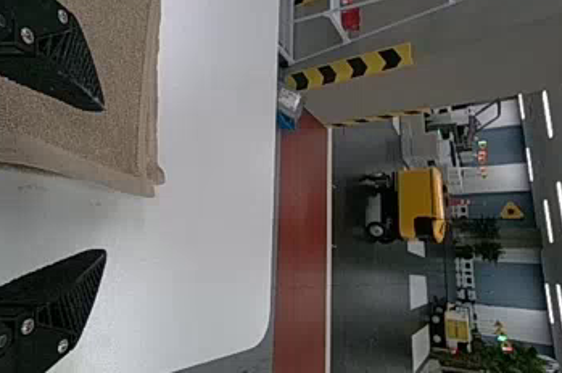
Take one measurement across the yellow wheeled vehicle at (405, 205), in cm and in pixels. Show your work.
Physical size ≈ 75.3 cm
Endpoints: (402, 170), (409, 239)
Size in pixels = √((409 - 402)² + (239 - 170)²) = 69 px
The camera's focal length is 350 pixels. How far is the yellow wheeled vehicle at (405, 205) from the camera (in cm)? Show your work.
Distance = focal length · physical size / size in pixels = 350 · 75.3 / 69 = 382.0 cm
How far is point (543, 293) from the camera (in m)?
11.719
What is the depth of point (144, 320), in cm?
29.8
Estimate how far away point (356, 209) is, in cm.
373.1
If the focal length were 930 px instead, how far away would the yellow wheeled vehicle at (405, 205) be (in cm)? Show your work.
Distance = focal length · physical size / size in pixels = 930 · 75.3 / 69 = 1014.9 cm
